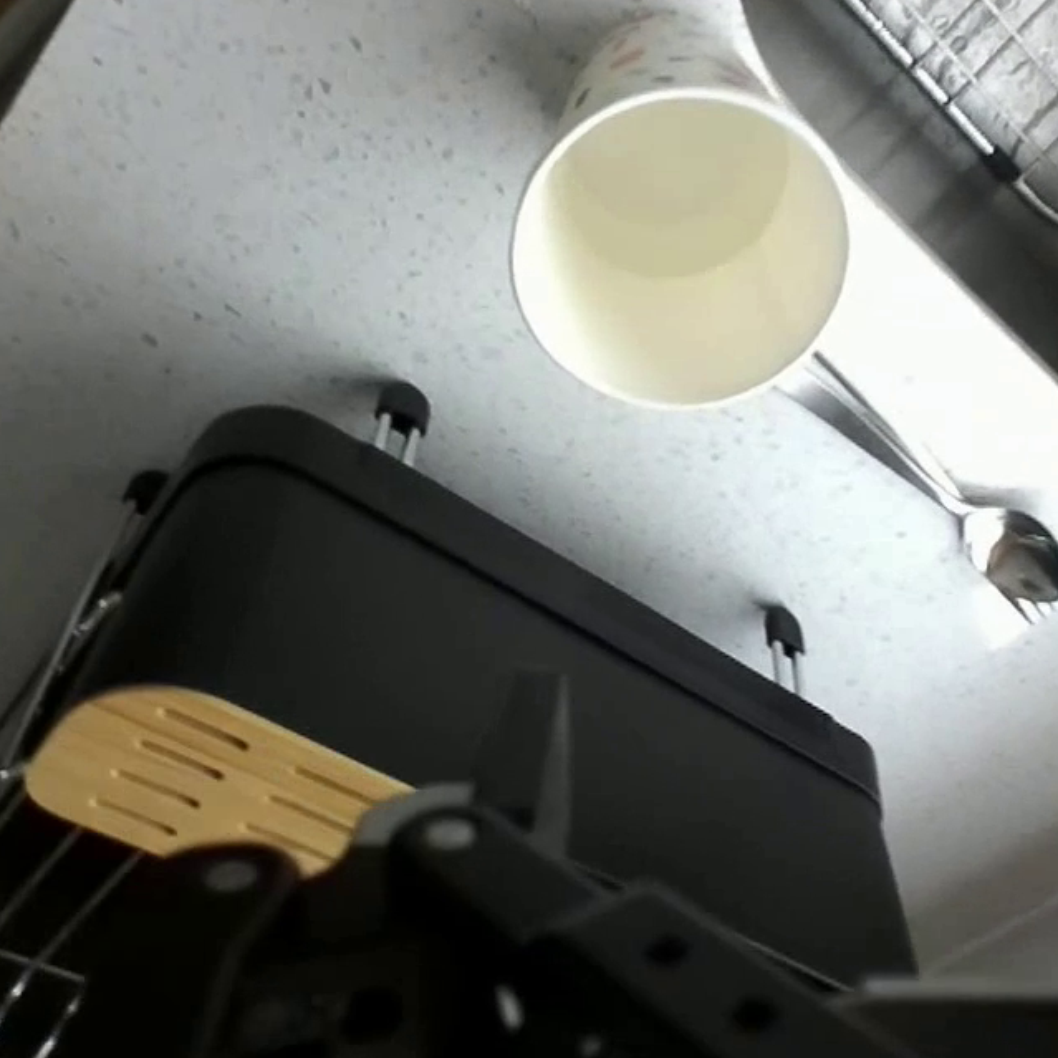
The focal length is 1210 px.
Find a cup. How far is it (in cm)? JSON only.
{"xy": [679, 222], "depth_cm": 38.3}
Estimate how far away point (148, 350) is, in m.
0.442
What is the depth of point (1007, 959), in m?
0.705
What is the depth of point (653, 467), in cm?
48.6
